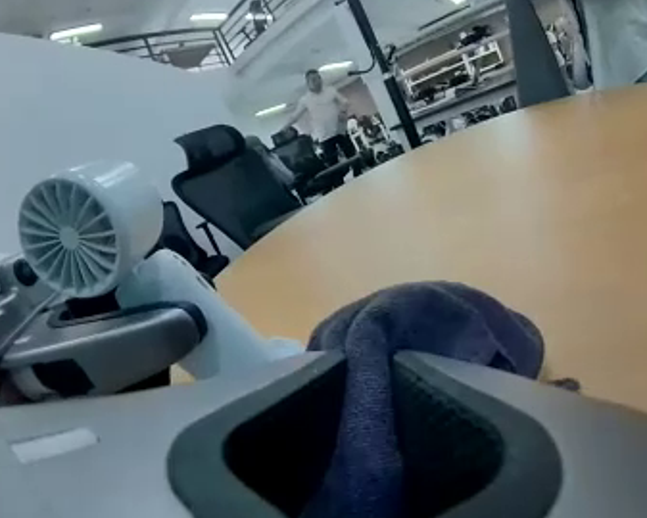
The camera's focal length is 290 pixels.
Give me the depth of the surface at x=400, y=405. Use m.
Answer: 0.096
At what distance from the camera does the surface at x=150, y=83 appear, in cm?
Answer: 227.7
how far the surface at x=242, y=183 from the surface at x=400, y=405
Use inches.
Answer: 46.6
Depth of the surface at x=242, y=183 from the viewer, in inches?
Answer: 45.8
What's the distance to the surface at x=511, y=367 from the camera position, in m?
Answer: 0.108
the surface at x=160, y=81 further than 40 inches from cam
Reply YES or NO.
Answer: YES
